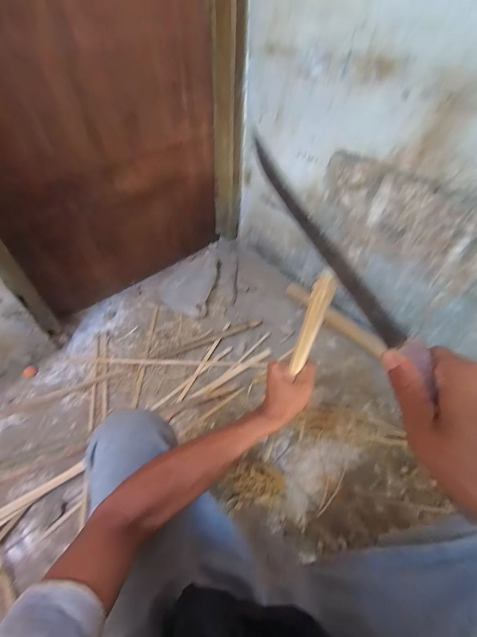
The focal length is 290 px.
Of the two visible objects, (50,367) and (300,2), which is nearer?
(300,2)

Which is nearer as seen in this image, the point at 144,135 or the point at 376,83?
the point at 376,83

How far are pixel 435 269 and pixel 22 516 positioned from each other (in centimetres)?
128.2

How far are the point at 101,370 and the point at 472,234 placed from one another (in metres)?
1.153

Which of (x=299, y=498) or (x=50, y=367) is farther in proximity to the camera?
(x=50, y=367)

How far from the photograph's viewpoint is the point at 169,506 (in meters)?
0.362

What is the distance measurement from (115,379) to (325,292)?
885mm

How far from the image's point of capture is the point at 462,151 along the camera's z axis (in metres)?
0.659

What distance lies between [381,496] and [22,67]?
4.545 feet

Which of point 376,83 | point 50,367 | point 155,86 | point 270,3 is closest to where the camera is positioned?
point 376,83

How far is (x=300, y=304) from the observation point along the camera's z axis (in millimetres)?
1205

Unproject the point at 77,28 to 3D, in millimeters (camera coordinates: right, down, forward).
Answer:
(-389, -700, 711)

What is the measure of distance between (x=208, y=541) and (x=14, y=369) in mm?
882

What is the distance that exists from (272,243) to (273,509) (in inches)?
39.28

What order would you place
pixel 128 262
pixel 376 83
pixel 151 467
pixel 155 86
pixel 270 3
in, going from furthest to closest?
pixel 128 262 → pixel 155 86 → pixel 270 3 → pixel 376 83 → pixel 151 467

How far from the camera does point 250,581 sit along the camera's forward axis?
441mm

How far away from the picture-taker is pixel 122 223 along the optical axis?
1087 millimetres

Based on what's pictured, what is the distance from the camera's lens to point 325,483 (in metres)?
0.822

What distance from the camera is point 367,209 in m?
0.893

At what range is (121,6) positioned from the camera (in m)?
0.750

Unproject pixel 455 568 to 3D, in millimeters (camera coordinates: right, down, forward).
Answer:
(258, 297, 349)

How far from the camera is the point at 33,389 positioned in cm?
96.9

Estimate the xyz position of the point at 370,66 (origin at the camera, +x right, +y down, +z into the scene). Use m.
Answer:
(0.318, -0.608, 0.708)
